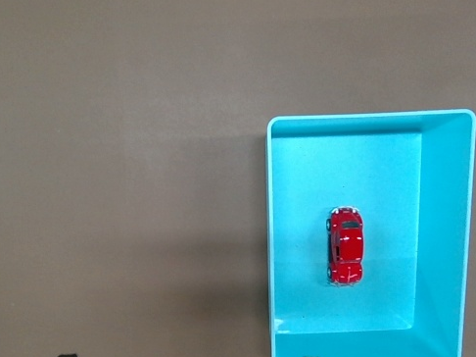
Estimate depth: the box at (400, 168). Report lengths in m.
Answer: Roughly 0.535 meters.
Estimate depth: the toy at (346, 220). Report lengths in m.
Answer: Roughly 0.515 meters.
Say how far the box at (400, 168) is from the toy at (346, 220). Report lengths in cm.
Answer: Roughly 11.4 centimeters.
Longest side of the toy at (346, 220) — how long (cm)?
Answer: Roughly 10.8 centimeters.
